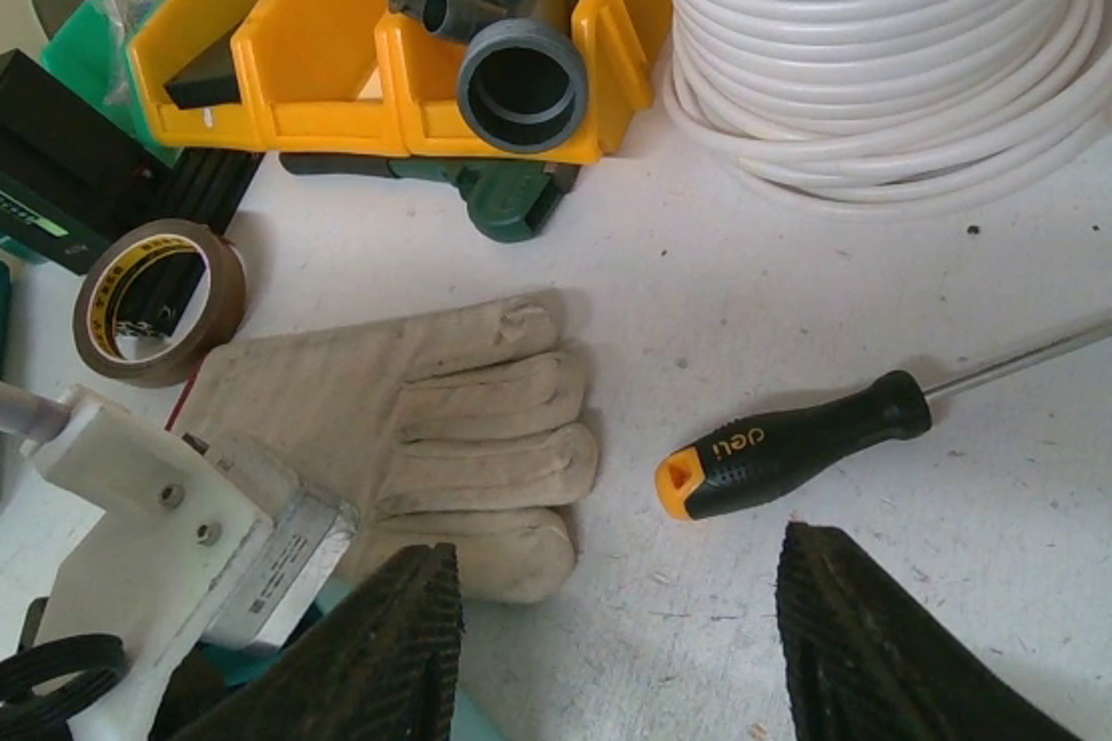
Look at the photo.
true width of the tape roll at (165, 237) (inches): 4
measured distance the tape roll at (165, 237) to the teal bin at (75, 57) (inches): 9
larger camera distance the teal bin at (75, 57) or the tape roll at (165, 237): teal bin
